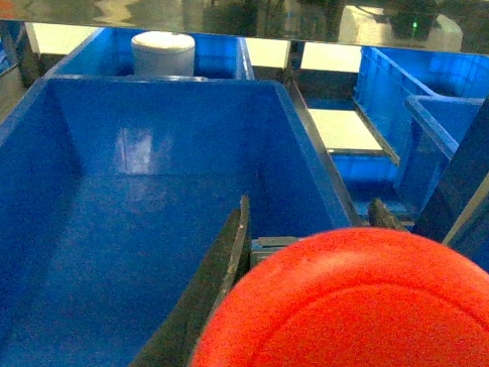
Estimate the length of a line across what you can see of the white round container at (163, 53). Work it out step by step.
Real size ≈ 13.3 cm
Edges: (133, 53), (194, 53)
Apparent size = 194 - 133 = 61 px
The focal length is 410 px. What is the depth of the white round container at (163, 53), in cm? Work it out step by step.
Distance from the camera = focal length × real size / apparent size = 410 × 13.3 / 61 = 89.4 cm
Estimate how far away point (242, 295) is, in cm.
6.5
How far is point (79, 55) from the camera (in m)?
0.734
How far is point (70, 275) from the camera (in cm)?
49.2
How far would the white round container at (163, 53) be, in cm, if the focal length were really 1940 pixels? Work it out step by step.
Distance from the camera = focal length × real size / apparent size = 1940 × 13.3 / 61 = 423.0 cm
